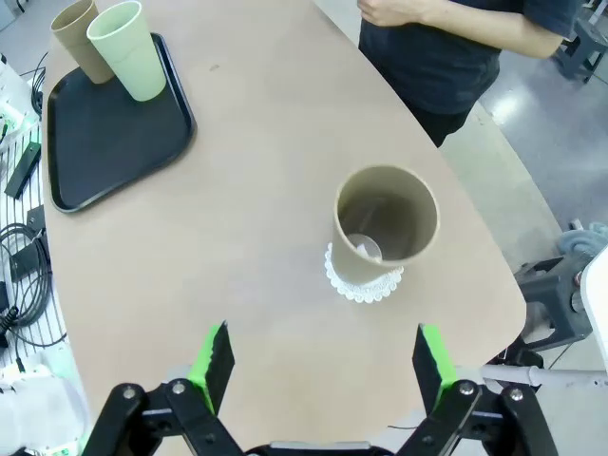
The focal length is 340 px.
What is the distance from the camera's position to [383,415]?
0.363 meters

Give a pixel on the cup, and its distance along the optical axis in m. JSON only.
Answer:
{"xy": [385, 229], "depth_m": 0.381}

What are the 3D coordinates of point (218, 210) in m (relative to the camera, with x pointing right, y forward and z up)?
(-0.114, 0.437, 0.037)

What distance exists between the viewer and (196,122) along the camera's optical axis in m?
0.475

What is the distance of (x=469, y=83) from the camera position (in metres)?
0.558

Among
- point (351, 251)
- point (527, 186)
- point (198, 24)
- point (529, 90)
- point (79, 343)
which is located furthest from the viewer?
point (529, 90)

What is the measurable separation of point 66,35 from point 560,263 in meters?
1.486

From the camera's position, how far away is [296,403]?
1.205 feet

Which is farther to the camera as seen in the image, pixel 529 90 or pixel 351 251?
pixel 529 90

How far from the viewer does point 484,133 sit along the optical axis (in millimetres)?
1541

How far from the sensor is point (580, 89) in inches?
67.51

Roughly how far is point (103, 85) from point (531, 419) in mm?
706

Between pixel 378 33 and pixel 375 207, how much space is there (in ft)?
1.452

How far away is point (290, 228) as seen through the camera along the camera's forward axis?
1.409ft

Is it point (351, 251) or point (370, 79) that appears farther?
point (370, 79)

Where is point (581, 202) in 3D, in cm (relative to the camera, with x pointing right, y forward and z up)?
(154.3, 143.9, 20.0)

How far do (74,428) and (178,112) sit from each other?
572 millimetres

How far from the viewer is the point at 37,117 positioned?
0.660m
